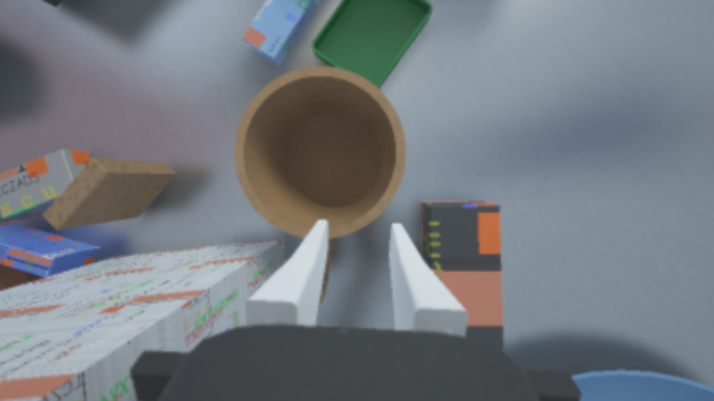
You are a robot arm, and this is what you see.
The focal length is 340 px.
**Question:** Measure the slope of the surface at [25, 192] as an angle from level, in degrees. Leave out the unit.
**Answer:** 0

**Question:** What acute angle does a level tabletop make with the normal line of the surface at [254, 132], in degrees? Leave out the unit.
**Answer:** 5

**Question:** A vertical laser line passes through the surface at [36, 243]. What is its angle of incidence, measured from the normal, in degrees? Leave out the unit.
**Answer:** 88

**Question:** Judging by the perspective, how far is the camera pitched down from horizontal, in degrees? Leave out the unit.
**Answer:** 85

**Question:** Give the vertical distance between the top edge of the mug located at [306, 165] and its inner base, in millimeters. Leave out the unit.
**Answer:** 58

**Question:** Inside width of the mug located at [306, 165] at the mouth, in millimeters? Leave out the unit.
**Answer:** 70

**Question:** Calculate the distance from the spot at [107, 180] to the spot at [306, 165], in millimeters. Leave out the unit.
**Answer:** 102

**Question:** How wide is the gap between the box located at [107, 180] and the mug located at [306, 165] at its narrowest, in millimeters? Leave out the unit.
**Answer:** 65

